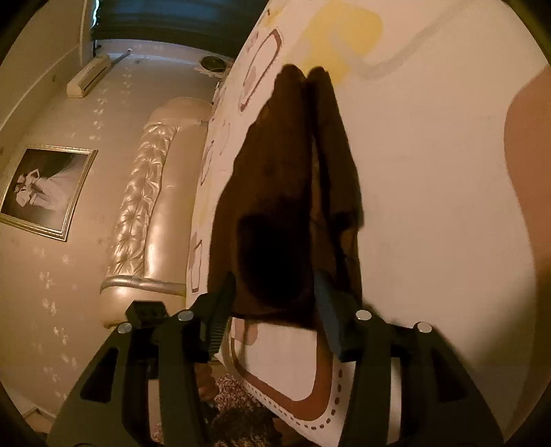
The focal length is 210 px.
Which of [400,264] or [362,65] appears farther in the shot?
[362,65]

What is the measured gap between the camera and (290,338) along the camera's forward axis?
168 millimetres

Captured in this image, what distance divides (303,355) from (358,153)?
0.158 meters

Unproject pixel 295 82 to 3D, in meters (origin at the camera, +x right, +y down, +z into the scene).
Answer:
(0.018, -0.145, 0.183)

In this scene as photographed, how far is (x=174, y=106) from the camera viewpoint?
4.743 ft

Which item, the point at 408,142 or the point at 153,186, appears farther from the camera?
the point at 153,186

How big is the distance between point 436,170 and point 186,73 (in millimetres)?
2821

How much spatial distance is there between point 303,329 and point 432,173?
141mm

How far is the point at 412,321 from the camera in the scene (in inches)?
3.11

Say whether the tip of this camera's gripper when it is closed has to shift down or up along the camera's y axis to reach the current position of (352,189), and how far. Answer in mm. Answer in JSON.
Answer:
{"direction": "up", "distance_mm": 58}

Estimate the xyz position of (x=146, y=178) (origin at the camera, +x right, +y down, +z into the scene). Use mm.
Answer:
(-882, -302, 1218)

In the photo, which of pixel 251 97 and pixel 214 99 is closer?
pixel 251 97

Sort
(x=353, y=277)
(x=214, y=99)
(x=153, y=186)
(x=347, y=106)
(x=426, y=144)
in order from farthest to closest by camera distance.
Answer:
(x=214, y=99) > (x=153, y=186) > (x=347, y=106) > (x=353, y=277) > (x=426, y=144)

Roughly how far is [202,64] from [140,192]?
1803mm

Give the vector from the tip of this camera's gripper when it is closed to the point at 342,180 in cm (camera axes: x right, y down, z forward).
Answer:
(4.2, -6.5, 0.7)

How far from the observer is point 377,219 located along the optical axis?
11.1cm

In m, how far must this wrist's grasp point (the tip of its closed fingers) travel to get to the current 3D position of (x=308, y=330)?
0.055

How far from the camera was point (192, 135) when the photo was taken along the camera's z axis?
1390mm

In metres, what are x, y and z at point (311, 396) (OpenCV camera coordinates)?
(0.027, 0.138, 0.125)

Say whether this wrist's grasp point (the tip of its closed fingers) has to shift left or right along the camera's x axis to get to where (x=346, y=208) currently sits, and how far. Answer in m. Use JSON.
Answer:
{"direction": "right", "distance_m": 0.042}

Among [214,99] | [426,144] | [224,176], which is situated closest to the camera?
[426,144]

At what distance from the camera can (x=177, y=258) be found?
1.064 m

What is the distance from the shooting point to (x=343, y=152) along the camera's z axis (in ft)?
0.463

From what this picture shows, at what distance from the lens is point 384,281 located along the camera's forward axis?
100 mm

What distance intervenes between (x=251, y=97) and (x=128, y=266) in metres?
1.099

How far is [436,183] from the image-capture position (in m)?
0.079

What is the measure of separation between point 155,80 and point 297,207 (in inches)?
105.37
